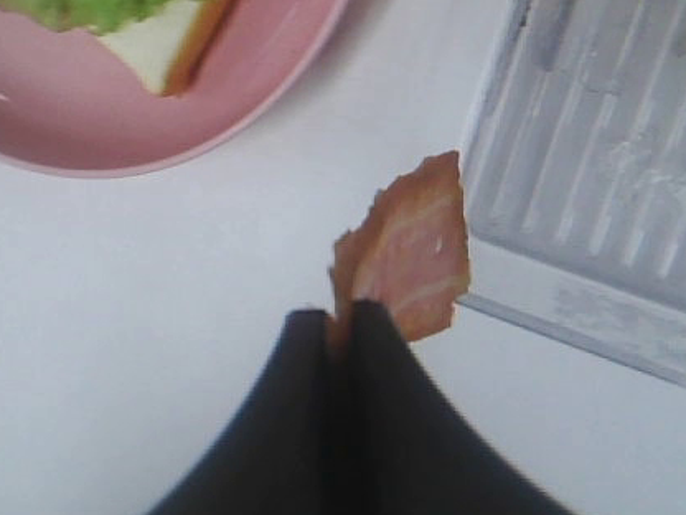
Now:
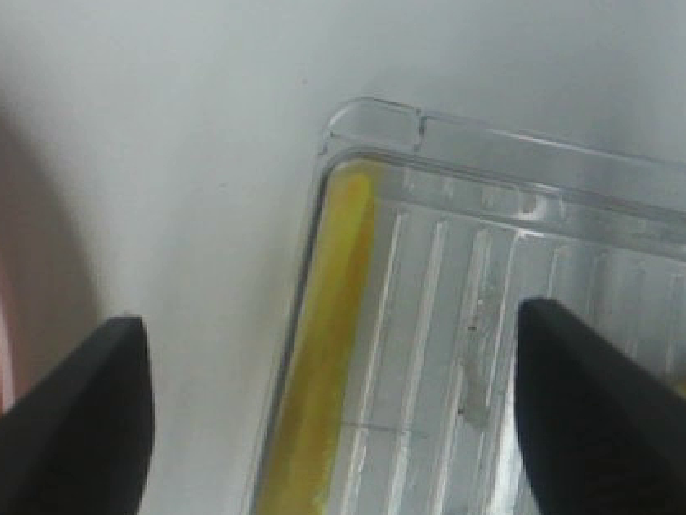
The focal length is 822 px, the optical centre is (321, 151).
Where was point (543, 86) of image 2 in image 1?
out of view
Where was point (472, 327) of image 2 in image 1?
out of view
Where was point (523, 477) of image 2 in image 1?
out of view
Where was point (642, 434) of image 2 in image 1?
on the gripper
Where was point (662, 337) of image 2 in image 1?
out of view
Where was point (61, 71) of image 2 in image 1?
out of view
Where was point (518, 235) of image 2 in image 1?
out of view
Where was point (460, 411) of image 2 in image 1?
out of view
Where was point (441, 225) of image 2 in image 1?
out of view
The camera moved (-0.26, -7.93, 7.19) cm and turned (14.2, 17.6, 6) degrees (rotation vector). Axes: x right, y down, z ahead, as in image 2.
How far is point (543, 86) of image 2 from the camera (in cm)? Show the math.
Same point in image 1: out of view, so can't triangulate
Depth ≈ 22.7 cm
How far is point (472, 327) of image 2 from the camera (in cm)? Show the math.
Same point in image 1: out of view, so can't triangulate
Depth ≈ 21.8 cm
